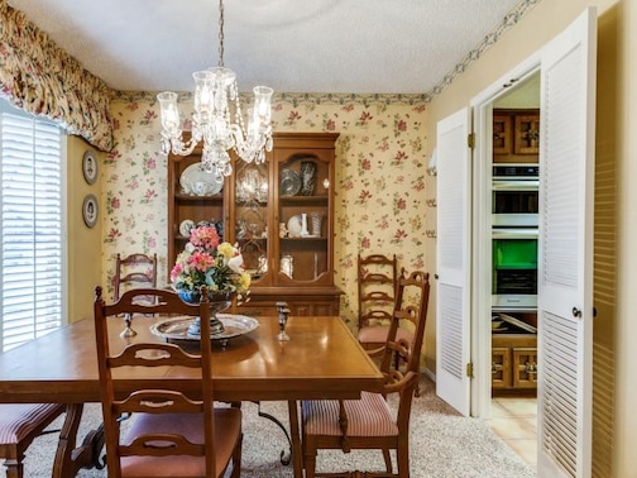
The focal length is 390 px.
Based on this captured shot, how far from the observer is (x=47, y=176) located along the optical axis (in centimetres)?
281

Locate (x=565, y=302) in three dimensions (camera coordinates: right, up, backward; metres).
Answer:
(1.05, -0.27, -1.76)

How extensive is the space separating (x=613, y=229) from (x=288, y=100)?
2789 mm

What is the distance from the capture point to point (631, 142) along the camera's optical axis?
1.60 metres

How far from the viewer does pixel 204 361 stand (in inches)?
47.4

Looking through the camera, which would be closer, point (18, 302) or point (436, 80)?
point (18, 302)

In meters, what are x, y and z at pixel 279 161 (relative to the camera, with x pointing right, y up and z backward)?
(-0.35, 0.68, -3.45)

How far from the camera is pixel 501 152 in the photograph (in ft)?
10.5

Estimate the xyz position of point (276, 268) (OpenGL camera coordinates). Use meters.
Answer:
(-0.38, -0.26, -3.42)

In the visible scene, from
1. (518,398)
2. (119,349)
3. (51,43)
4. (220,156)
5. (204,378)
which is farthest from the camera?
(518,398)

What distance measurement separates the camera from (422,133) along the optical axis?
3822mm

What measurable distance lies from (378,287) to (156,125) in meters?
2.59

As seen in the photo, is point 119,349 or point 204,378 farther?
point 119,349

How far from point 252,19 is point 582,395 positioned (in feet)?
8.27

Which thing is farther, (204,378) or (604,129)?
(604,129)

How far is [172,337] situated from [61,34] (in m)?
2.21

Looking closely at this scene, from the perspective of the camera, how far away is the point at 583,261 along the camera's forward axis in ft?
5.36

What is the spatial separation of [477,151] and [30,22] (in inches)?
117

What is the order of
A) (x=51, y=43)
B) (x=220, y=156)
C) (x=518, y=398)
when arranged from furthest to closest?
(x=518, y=398)
(x=51, y=43)
(x=220, y=156)

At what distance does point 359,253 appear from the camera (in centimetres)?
376

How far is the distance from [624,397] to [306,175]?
2657 mm

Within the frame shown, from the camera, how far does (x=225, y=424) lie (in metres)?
1.61

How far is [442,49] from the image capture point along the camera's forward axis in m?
2.86
